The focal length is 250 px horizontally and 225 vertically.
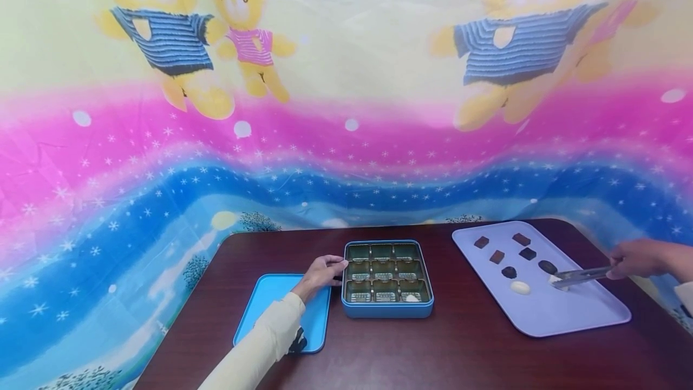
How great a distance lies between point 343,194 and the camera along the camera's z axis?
0.655 meters

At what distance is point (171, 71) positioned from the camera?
0.463m

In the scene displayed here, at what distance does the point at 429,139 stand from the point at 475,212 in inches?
14.42

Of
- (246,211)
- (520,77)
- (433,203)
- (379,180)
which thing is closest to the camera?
(520,77)

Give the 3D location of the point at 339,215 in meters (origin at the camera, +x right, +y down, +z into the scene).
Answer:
(-0.008, 0.064, 0.723)

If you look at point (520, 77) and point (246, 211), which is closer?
point (520, 77)

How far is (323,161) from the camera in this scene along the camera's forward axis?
1.928 ft

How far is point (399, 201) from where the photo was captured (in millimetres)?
649

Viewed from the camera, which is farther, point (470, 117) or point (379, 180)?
point (379, 180)

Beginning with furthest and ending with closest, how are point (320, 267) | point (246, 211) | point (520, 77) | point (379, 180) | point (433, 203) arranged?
point (246, 211) > point (433, 203) > point (379, 180) > point (320, 267) > point (520, 77)

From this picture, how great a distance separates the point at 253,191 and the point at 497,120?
1.899ft

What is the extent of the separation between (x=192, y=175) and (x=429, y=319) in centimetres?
67.9

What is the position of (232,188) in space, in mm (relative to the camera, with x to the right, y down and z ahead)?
(-301, -19, 694)

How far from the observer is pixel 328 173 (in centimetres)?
61.7

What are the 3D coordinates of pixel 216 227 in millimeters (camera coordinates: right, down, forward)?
(-375, 110, 761)

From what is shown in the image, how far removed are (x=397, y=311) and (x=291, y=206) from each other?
0.388 metres

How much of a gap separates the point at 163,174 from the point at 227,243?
28.4 cm

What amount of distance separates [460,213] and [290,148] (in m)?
0.520

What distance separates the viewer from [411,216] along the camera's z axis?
71.3 centimetres

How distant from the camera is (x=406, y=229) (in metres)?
0.780

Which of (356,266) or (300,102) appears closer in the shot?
(300,102)

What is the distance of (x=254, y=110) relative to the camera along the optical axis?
21.63 inches

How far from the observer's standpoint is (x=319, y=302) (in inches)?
22.51
